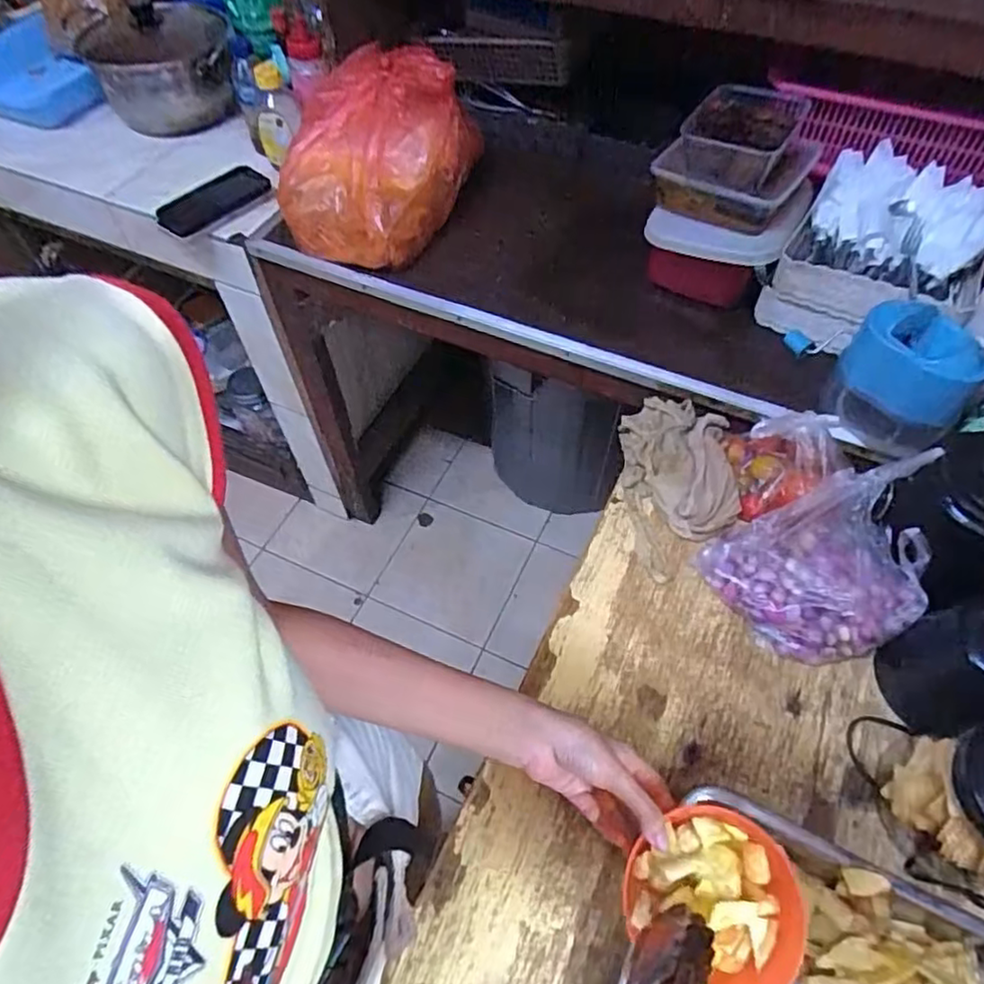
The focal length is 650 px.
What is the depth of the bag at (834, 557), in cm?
63.7
